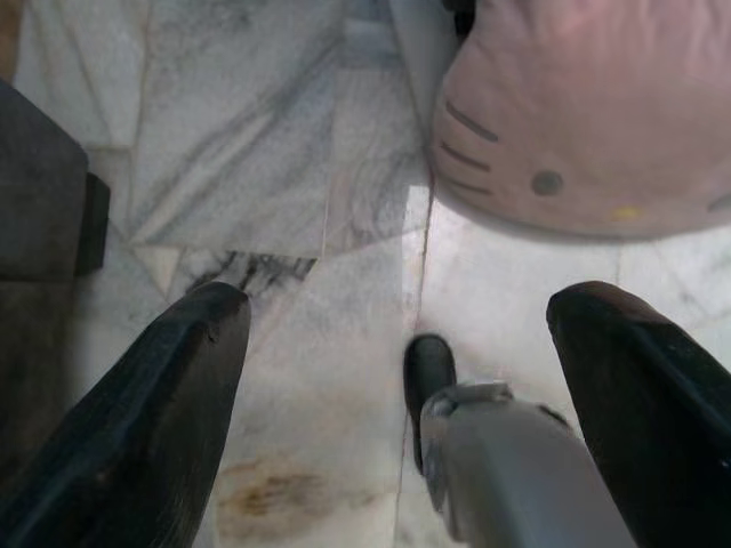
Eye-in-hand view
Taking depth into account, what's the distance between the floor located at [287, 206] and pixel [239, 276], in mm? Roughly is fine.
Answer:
distance from the floor located at [287, 206] to pixel [239, 276] is roughly 121 mm
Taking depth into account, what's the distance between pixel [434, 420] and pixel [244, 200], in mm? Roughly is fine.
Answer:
distance from pixel [434, 420] to pixel [244, 200] is roughly 445 mm
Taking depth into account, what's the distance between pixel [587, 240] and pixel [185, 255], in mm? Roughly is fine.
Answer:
distance from pixel [587, 240] to pixel [185, 255] is roughly 560 mm
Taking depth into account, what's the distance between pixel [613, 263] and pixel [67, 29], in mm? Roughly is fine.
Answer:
distance from pixel [613, 263] to pixel [67, 29] is roughly 863 mm
